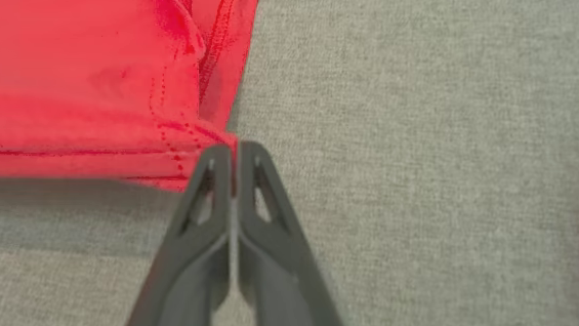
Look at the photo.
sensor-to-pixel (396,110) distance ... 20 cm.
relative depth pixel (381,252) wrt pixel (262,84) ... -3 cm.
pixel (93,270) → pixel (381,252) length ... 10 cm.
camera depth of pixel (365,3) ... 22 cm.
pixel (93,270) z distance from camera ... 18 cm.
